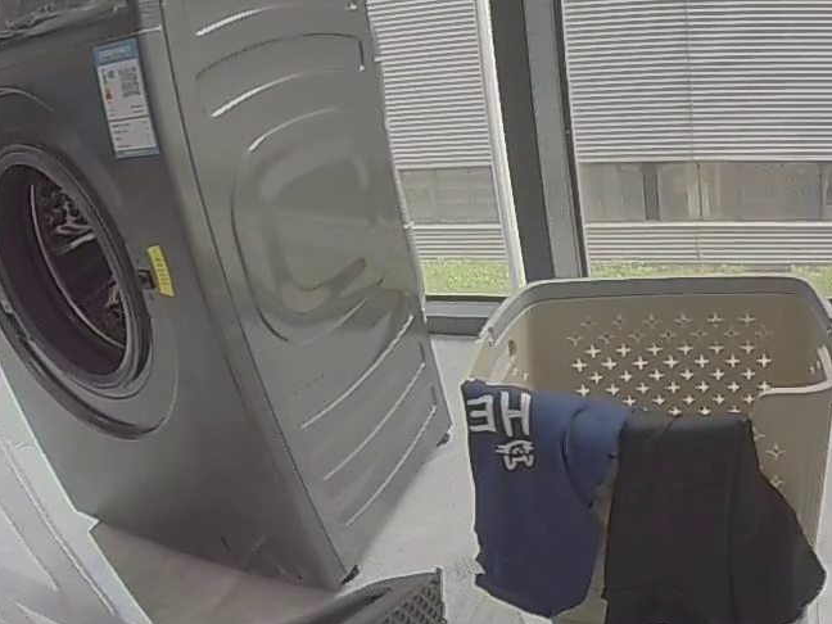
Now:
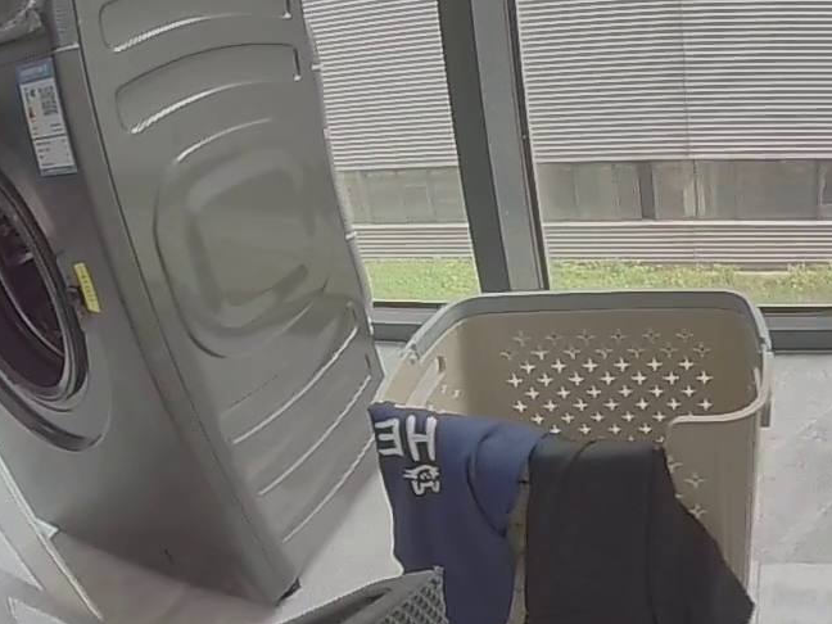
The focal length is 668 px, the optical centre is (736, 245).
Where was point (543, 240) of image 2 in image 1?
[582, 234]
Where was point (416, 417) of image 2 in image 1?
[510, 394]
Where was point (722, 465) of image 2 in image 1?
[800, 437]
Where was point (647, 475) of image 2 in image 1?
[734, 446]
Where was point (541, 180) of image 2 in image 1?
[582, 174]
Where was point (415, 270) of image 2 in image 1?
[453, 263]
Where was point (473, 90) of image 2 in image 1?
[522, 85]
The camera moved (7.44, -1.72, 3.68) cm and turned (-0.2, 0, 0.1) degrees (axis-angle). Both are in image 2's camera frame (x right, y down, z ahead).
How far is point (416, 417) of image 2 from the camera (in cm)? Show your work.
Same point in image 1: (510, 394)
Lens distortion: too large to triangulate
Depth ≈ 53.5 cm
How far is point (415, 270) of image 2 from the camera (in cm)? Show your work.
Same point in image 1: (453, 263)
Lens distortion: too large to triangulate
Depth ≈ 134.8 cm
